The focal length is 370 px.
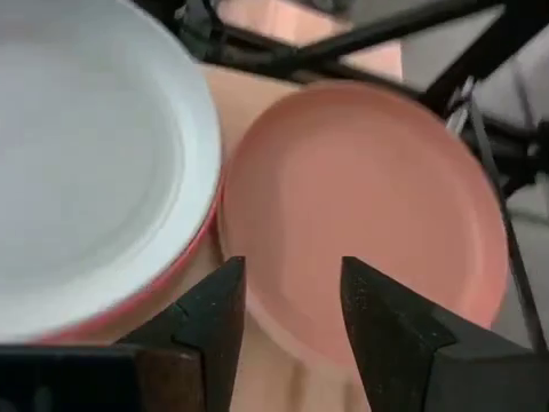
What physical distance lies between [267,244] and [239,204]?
0.093ft

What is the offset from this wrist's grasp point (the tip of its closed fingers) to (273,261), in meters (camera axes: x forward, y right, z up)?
(0.105, -0.008, -0.012)

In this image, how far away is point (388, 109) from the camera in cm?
28.3

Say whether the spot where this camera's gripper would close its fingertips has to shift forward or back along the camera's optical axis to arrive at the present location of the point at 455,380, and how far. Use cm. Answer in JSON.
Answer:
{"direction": "back", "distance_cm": 5.5}

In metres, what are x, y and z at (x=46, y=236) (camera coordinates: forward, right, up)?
(0.162, -0.103, -0.014)

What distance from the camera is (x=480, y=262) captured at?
26.7 cm

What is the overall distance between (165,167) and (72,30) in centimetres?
8.9

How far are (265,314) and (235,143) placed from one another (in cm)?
10.7

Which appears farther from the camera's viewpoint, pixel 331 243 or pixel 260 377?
pixel 331 243

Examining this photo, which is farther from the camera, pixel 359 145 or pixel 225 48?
pixel 225 48

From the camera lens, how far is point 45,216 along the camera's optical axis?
16.6 centimetres

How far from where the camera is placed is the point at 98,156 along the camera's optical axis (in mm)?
184

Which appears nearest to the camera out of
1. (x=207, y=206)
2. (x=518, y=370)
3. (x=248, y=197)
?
(x=518, y=370)

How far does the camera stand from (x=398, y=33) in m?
0.38

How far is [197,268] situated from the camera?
0.20 metres

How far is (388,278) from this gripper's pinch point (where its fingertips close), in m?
0.03

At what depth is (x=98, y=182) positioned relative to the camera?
0.18 metres

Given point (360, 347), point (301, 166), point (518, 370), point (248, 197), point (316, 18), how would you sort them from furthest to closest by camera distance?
point (316, 18) > point (301, 166) > point (248, 197) > point (360, 347) > point (518, 370)

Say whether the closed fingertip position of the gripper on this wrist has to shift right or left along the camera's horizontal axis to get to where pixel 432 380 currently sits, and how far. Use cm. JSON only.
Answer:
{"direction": "right", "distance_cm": 1.9}

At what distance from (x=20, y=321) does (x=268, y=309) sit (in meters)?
0.11

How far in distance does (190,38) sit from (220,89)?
8.91 inches

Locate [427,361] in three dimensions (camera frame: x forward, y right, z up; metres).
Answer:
(0.061, 0.025, -0.026)

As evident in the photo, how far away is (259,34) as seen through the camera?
45.7 cm

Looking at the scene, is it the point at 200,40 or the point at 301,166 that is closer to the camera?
the point at 301,166

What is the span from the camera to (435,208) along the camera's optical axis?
0.897ft

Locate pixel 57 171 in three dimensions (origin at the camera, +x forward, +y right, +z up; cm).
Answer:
(17.5, -10.5, 1.7)

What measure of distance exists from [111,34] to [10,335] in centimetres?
15.2
